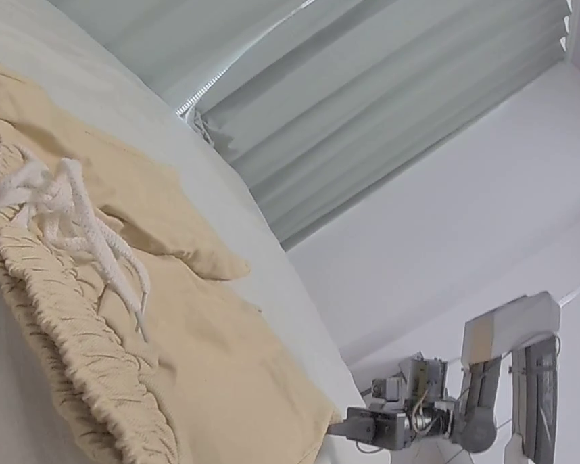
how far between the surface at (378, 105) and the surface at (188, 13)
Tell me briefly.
Around 1.12 m, point to point.
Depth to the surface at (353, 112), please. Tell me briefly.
The camera is 1.92 m from the surface at (353, 112).
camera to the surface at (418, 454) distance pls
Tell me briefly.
It's about 2.33 m away.
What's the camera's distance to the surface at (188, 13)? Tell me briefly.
Estimated at 1.15 m.
